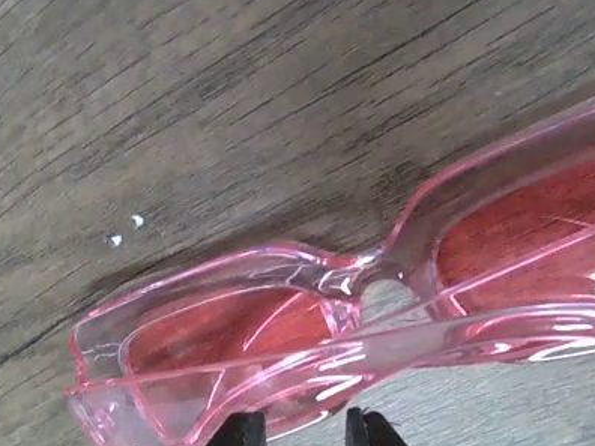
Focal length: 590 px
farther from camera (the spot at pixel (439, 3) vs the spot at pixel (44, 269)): spot at pixel (44, 269)
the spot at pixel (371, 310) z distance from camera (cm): 12.6
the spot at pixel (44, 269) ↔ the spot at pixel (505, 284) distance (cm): 10.7
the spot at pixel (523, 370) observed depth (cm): 12.2
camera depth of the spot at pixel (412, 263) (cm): 12.1
